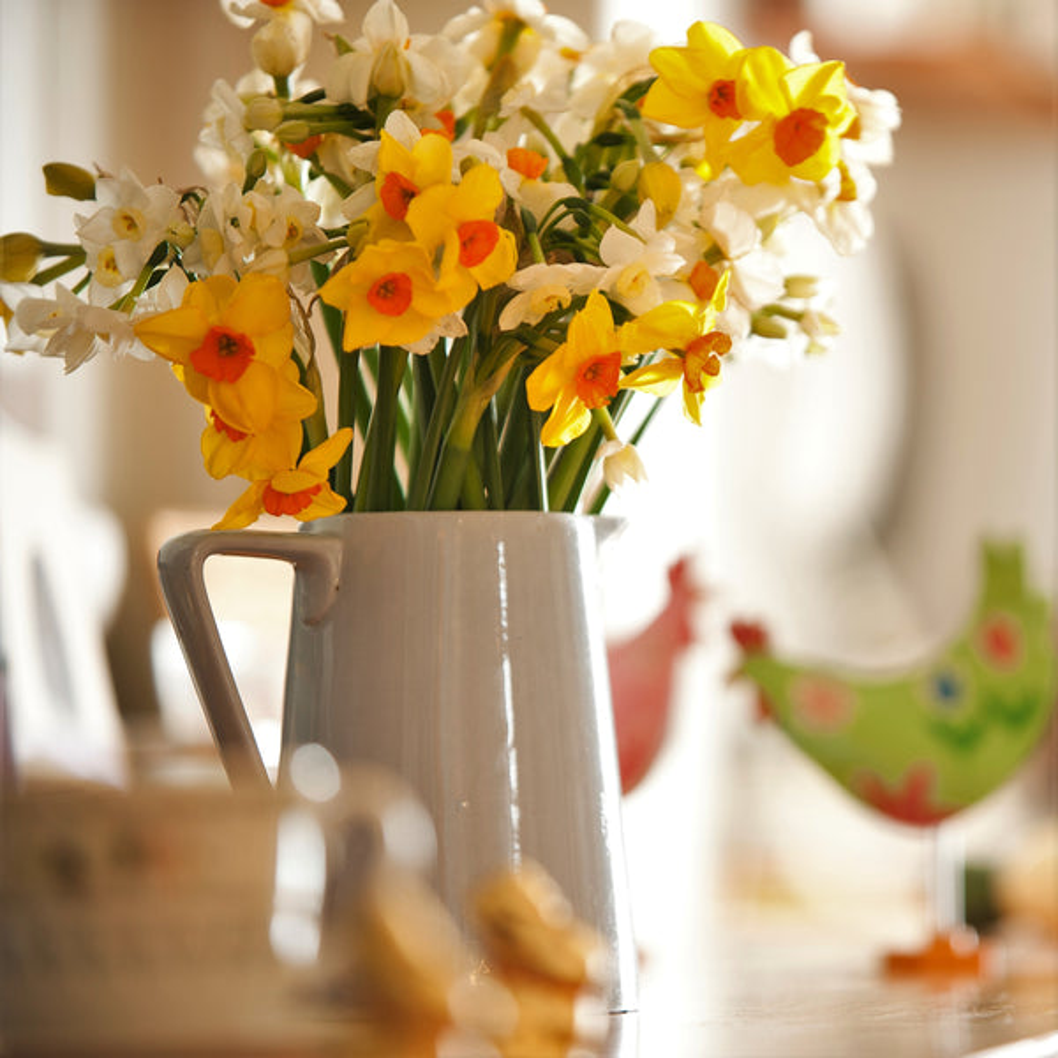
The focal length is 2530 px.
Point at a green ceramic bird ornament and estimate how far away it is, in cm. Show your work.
Position in the image: (926, 704)
Edges: (796, 743), (1053, 662)
Apparent size = sqrt((1053 - 796)^2 + (743 - 662)^2) = 269 px
Real size: about 12.6 cm
Depth = focal length * real size / apparent size = 2530 * 12.6 / 269 = 118.5 cm
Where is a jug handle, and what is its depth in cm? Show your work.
Position in the image: (207, 632)
Edges: (231, 782), (253, 533)
Apparent size = sqrt((253 - 231)^2 + (782 - 533)^2) = 250 px
Real size: about 8.4 cm
Depth = focal length * real size / apparent size = 2530 * 8.4 / 250 = 85.0 cm
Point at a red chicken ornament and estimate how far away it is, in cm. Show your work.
Position in the image: (651, 678)
Edges: (623, 790), (685, 558)
Apparent size = sqrt((685 - 623)^2 + (790 - 558)^2) = 240 px
Real size: about 10.9 cm
Depth = focal length * real size / apparent size = 2530 * 10.9 / 240 = 114.9 cm
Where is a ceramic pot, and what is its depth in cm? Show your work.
Position in the image: (445, 685)
Edges: (191, 533), (632, 938)
Apparent size = sqrt((632 - 191)^2 + (938 - 533)^2) = 599 px
Real size: about 20.2 cm
Depth = focal length * real size / apparent size = 2530 * 20.2 / 599 = 85.3 cm
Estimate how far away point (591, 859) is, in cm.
85.6
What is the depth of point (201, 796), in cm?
64.2
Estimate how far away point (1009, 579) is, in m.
1.25
